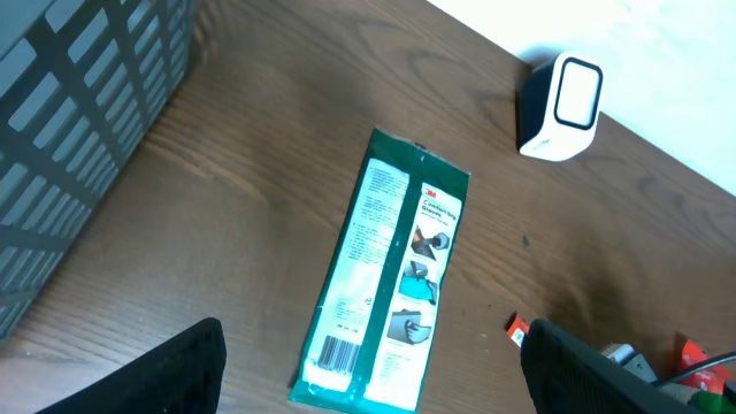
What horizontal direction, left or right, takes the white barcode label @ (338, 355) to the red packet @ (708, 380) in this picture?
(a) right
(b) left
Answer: a
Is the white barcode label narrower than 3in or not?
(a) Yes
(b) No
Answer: a
